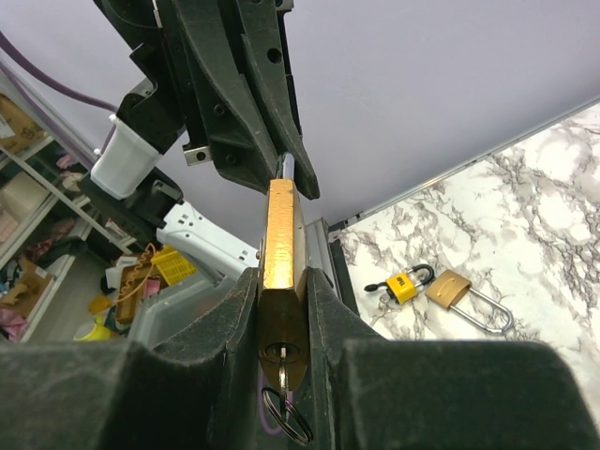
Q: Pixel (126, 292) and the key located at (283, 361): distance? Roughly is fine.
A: about 230cm
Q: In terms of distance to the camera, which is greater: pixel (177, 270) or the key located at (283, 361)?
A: pixel (177, 270)
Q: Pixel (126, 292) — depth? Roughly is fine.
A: about 214cm
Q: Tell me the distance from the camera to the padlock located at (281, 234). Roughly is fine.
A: about 11cm
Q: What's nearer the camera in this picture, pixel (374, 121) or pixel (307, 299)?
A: pixel (307, 299)
